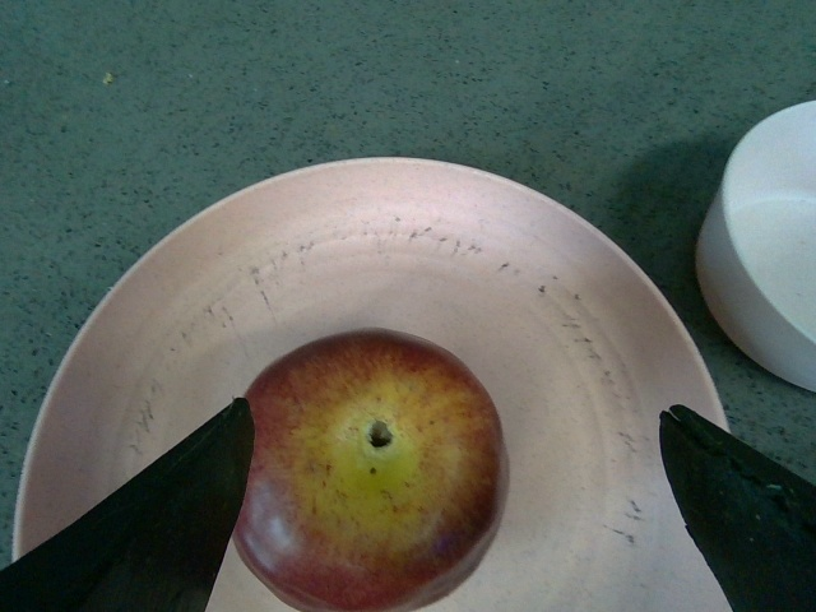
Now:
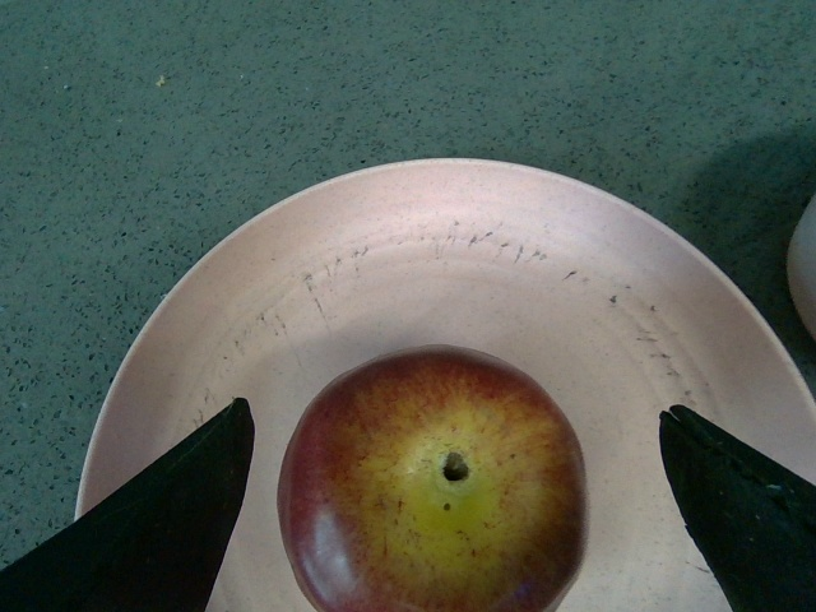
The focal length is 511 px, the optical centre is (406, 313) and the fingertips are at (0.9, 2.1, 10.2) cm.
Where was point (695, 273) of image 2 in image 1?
[612, 264]
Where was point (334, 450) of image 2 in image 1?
[268, 422]
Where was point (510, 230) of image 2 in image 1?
[448, 225]
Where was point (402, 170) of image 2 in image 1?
[344, 168]
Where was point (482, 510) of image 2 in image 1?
[404, 472]
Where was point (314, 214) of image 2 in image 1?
[260, 211]
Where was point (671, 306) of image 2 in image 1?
[593, 295]
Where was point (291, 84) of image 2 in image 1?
[240, 85]
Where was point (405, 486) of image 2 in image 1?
[333, 451]
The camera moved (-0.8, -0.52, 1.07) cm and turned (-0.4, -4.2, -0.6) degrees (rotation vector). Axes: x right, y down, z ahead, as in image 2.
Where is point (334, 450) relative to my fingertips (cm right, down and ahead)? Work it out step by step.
Same point in image 1: (268, 422)
Lens distortion: small
Corrected for the turn = (268, 422) rotated by (0.4, 4.2, 0.6) degrees = (307, 415)
Parallax in y = 415 - 450 = -35 px
Pixels from centre = 415 - 313 = 102 px
Depth = (focal length * move down - pixels from centre * move ahead) / parallax = (511 * (-0.52) - 102 * 1.07) / (-35) = (-265.72 - 109.14) / (-35) = -374.86 / (-35) = 10.7 cm
Right of the camera = (x - centre x) * depth / focal length = (334 - 406) * 10.7 / 511 = -1.5 cm
Down from the camera = (y - centre y) * depth / focal length = (450 - 313) * 10.7 / 511 = 2.9 cm
From the fingertips = (right, down, depth) - fingertips = (-1.5, 2.9, 10.7) - (0.9, 2.1, 10.2) = (-2.4, 0.8, 0.5) cm
If I closed now, would that point be between the fingertips? maybe
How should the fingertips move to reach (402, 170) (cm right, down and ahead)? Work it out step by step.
Same point in image 1: (344, 168)
Lens distortion: small
Corrected for the turn = (344, 168) rotated by (0.4, 4.2, 0.6) degrees = (383, 165)
Parallax in x = 383 - 402 = -19 px
Pixels from centre = 383 - 406 = -23 px
Depth = (focal length * move right - pixels from centre * move ahead) / parallax = (511 * (-0.8) - (-23) * 1.07) / (-19) = (-408.8 - (-24.61)) / (-19) = -384.19 / (-19) = 20.2 cm
Right of the camera = (x - centre x) * depth / focal length = (402 - 406) * 20.2 / 511 = -0.2 cm
Down from the camera = (y - centre y) * depth / focal length = (170 - 313) * 20.2 / 511 = -5.7 cm
From the fingertips = (right, down, depth) - fingertips = (-0.2, -5.7, 20.2) - (0.9, 2.1, 10.2) = (-1.1, -7.8, 10.0) cm
If I closed now, would that point be between the fingertips? no
